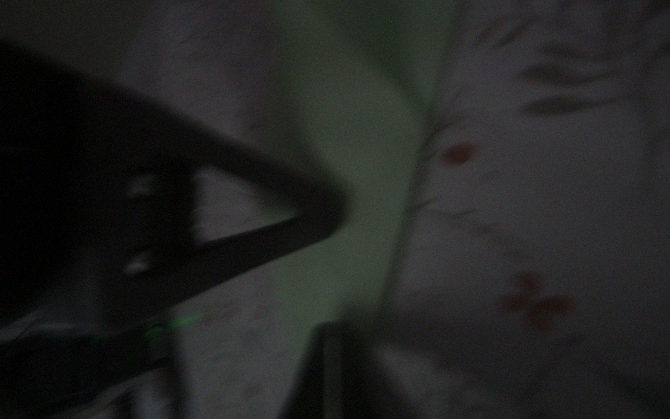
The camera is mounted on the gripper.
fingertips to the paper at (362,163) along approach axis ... 1 inch.
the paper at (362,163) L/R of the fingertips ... Right.
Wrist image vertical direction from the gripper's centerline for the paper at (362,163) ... Up.
